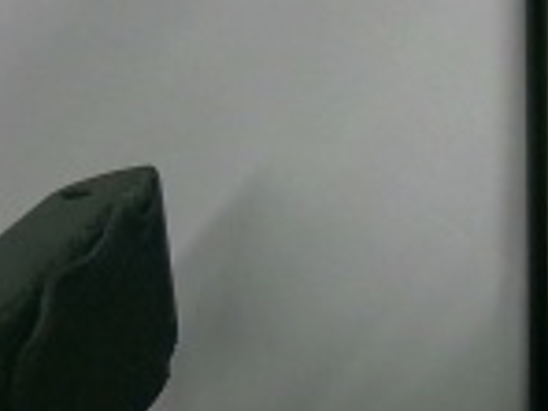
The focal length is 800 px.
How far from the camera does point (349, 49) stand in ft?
0.368

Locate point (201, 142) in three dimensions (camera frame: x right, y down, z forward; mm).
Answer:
(-9, -9, 114)

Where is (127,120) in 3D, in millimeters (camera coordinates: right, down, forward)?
(-19, -11, 115)

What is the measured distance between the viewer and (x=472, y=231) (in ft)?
0.358

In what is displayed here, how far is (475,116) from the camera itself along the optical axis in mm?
110

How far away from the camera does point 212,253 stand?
0.372ft

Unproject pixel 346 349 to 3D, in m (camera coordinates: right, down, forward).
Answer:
(0.010, 0.020, 0.111)

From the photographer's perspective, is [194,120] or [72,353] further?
[194,120]

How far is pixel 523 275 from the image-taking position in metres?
0.108

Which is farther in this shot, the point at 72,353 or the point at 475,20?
the point at 475,20

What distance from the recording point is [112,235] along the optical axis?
0.087 metres

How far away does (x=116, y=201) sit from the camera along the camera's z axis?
90mm

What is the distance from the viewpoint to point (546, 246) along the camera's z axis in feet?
0.343

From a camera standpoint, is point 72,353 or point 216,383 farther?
point 216,383

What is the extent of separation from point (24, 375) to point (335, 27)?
64 mm

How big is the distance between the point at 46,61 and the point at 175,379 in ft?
0.153

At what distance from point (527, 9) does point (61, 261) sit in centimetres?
6.9

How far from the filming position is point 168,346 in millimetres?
97

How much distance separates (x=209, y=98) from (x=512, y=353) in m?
0.055
